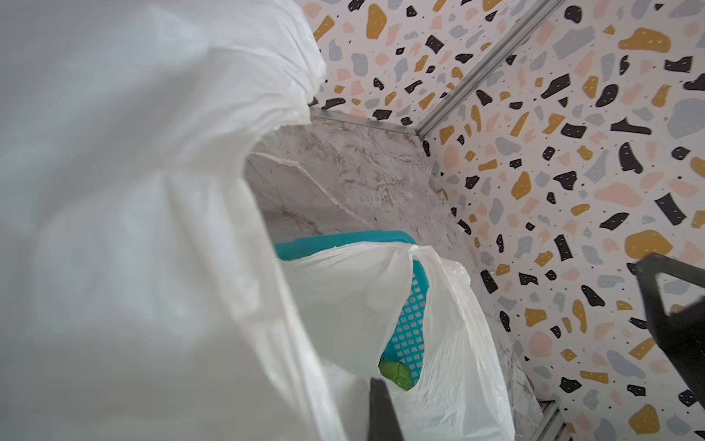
Seen from the camera, which is farther off, the spot at pixel (513, 271) or the spot at pixel (573, 103)?
1) the spot at pixel (573, 103)
2) the spot at pixel (513, 271)
2) the spot at pixel (513, 271)
please estimate depth for the spot at pixel (523, 179)
1) 46.0 inches
2) 26.8 inches
2) 26.8 inches
From the spot at pixel (606, 101), how far is the spot at pixel (605, 257)?
1) 11.5 inches
2) 24.7 inches
1) 11.5 inches
